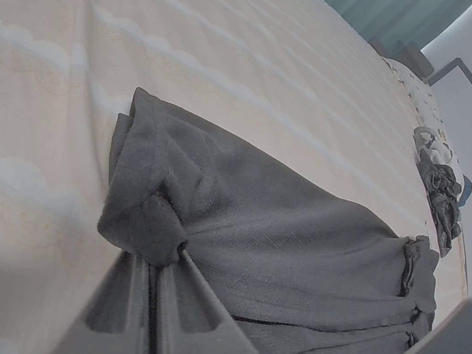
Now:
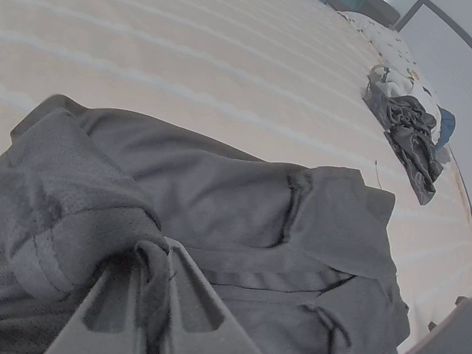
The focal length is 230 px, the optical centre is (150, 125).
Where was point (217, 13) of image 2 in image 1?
[343, 75]
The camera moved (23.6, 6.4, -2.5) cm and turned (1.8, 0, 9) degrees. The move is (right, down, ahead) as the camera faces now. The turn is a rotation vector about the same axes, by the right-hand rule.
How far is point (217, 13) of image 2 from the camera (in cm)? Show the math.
Match in image 1: (343, 75)
Lens distortion: too large to triangulate
Depth by eye ≈ 39.5 cm
